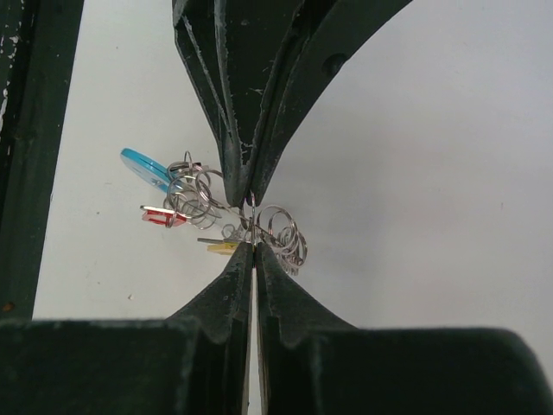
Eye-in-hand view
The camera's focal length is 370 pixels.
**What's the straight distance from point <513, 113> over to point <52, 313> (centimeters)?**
59.4 cm.

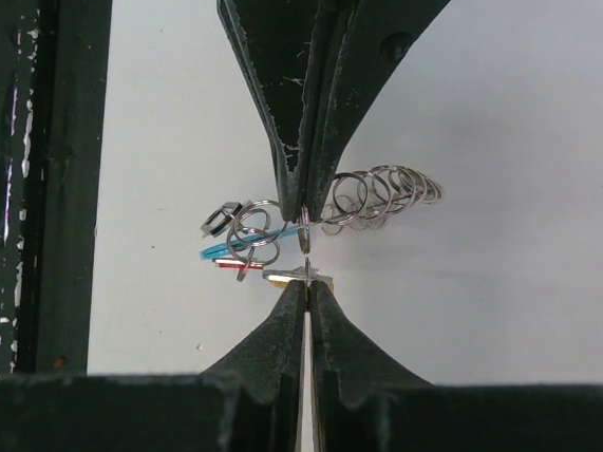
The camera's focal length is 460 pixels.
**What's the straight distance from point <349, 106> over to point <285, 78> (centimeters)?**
2.0 cm.

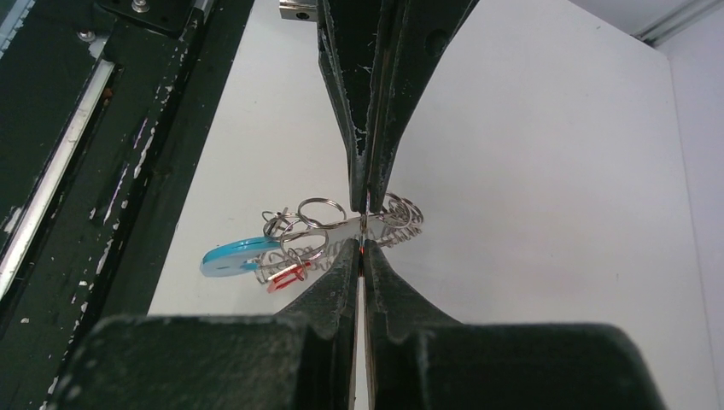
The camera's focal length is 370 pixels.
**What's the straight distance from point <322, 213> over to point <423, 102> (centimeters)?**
18.9 cm.

